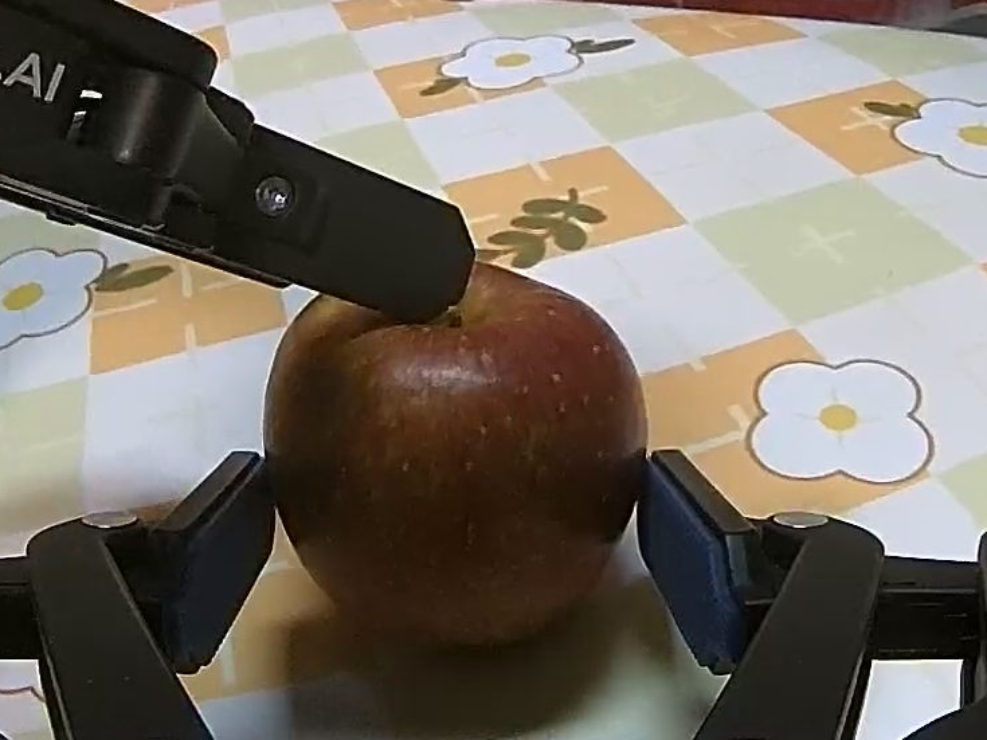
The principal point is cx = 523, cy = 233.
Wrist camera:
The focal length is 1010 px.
Find the large red-brown apple in the camera frame (x forward, y right, z down) and report its coordinates in millimetres.
Answer: 119, -1, 28
